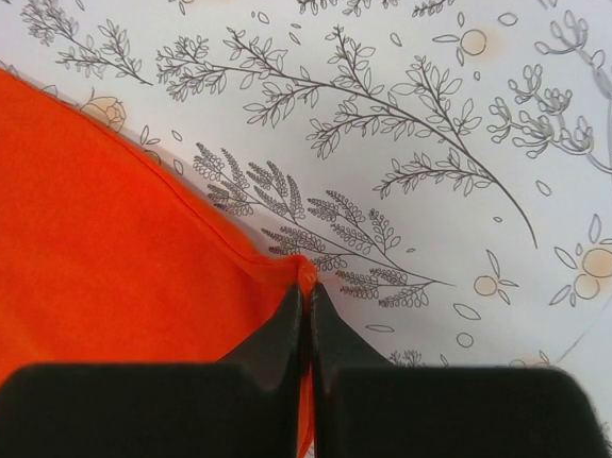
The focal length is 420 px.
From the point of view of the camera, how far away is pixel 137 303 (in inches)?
6.70

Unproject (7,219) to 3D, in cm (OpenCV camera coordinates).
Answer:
(-12.4, -0.4, 17.3)

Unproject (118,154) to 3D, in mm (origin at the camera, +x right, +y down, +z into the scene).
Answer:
(-74, -29, 165)

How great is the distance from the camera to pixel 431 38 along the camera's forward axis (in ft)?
0.50

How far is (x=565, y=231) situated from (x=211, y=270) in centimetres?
13.5

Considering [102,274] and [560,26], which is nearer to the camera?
[560,26]

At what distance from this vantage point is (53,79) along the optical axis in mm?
169

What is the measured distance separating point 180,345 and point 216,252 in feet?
0.14

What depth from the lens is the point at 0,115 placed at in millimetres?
169

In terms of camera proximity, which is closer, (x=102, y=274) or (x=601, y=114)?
(x=601, y=114)

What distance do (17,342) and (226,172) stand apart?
4.66 inches

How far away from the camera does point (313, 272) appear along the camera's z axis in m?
0.15

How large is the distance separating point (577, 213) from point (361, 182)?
0.08 m

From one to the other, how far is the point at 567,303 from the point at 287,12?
152mm

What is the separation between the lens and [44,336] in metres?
0.18

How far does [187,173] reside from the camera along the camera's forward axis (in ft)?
0.55

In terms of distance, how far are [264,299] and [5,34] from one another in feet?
0.49

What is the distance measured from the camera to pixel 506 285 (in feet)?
0.52

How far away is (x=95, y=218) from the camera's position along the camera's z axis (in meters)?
0.17

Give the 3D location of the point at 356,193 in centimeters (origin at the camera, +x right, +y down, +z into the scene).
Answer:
(1.9, -1.3, 16.0)
